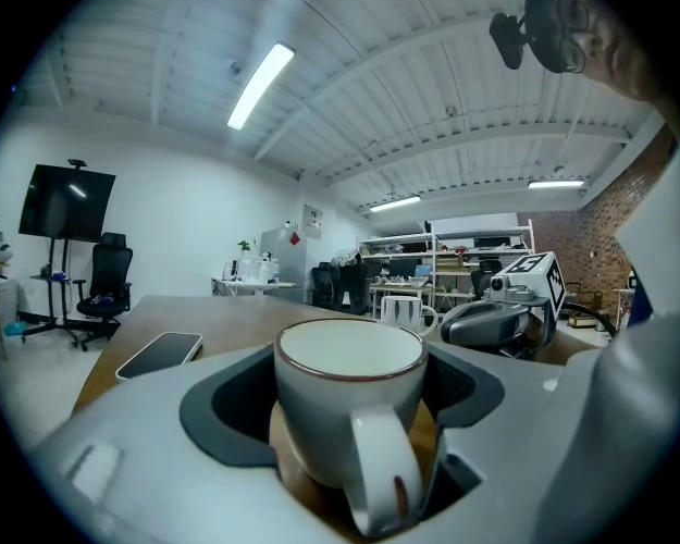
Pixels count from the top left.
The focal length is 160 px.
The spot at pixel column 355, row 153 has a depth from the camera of 2.46 m.
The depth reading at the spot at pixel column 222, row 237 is 2.07 m.
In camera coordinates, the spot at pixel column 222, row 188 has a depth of 2.01 m.
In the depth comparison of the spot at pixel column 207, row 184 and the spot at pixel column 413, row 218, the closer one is the spot at pixel column 207, row 184.
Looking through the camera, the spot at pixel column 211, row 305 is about 0.51 m away.
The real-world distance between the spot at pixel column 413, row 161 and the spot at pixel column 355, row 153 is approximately 1.05 m.
